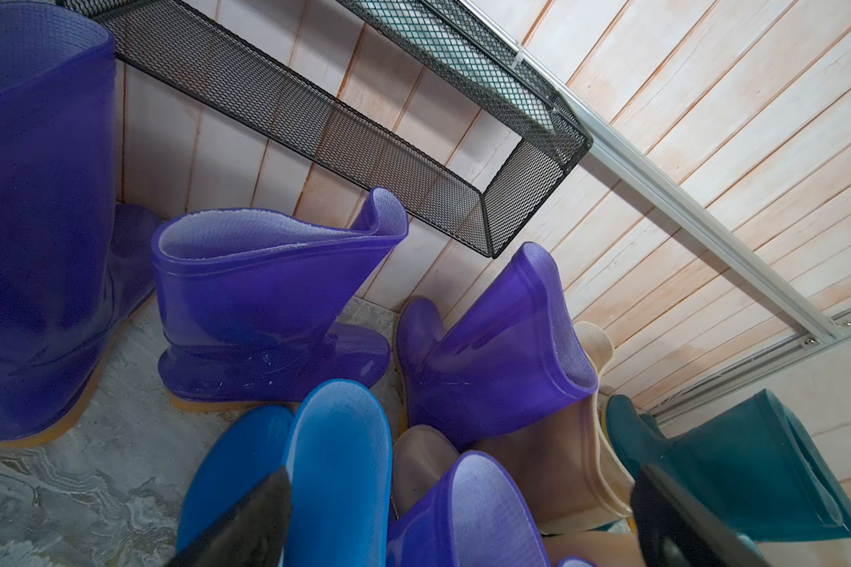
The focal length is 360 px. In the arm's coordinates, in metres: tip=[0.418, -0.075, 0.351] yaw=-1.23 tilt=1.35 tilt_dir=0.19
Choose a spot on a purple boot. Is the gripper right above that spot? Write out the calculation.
Purple boot: at (490, 376)
Going straight down, the gripper lands at: (359, 547)
Gap right in the image ≈ 0.122 m
Gap up in the image ≈ 0.154 m
Image right, in the arm's axes = (cos(yaw), sin(yaw)) = (cos(-1.23), sin(-1.23)) = (0.334, -0.942)
Image up, in the arm's axes = (-sin(yaw), cos(yaw)) = (0.942, 0.334)
Move = gap right × image right + gap up × image up = 0.122 × (0.334, -0.942) + 0.154 × (0.942, 0.334) = (0.186, -0.063) m
Goal = tip + move = (0.418, -0.075) + (0.186, -0.063) = (0.604, -0.138) m
Distance to move = √(0.186² + (-0.063)²) = 0.196 m
Lined up (within 0.02 m)? 0.196 ≥ 0.02, so no
